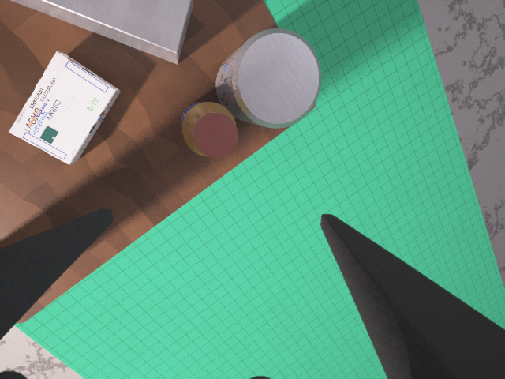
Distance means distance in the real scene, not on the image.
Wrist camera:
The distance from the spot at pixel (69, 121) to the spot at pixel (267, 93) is 18.9 cm.
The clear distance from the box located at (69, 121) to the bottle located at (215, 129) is 6.4 cm.
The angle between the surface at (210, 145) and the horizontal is 0 degrees.
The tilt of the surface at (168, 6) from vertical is 90 degrees.
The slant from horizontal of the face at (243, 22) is 0 degrees.
